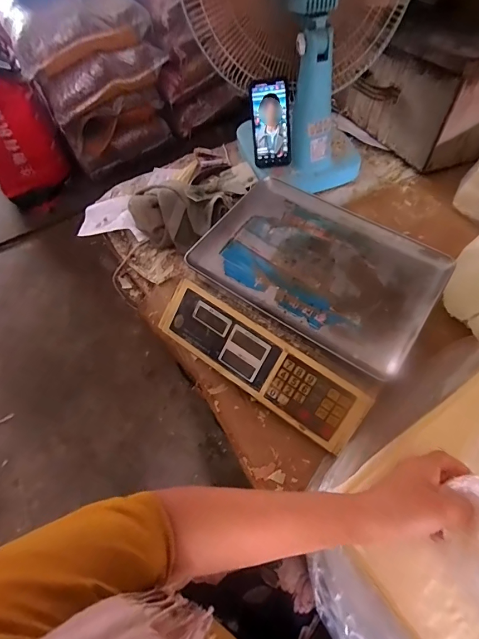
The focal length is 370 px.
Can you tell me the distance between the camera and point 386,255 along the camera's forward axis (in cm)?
55.3

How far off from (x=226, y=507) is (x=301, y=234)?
1.338 feet

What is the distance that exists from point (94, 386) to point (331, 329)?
845mm

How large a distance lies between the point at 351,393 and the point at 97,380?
85.8cm

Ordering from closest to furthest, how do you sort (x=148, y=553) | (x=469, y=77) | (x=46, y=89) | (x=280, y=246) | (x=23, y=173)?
1. (x=148, y=553)
2. (x=280, y=246)
3. (x=469, y=77)
4. (x=46, y=89)
5. (x=23, y=173)

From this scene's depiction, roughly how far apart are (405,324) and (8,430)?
1.088 m

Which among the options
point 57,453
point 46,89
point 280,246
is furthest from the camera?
point 46,89

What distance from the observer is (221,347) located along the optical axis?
21.80 inches

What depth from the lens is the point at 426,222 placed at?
0.725 meters

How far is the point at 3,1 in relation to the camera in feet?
4.035

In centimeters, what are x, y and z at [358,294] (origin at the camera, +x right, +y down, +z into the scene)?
(17.1, -3.6, 52.4)

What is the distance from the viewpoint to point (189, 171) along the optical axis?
83.8cm

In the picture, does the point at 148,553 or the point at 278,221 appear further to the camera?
the point at 278,221

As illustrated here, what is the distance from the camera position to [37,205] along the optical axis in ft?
4.972

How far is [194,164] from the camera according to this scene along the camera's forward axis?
84.5 cm

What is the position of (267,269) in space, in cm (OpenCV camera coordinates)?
(4.2, -7.6, 54.9)

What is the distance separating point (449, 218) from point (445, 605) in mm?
637

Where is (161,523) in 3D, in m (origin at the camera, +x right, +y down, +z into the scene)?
(-0.067, 0.175, 0.313)

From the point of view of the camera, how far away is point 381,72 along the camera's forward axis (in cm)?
79.8

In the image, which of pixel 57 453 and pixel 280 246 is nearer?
pixel 280 246

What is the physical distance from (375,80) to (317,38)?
0.284m

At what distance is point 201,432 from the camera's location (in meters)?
0.994

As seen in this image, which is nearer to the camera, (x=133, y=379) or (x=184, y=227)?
(x=184, y=227)
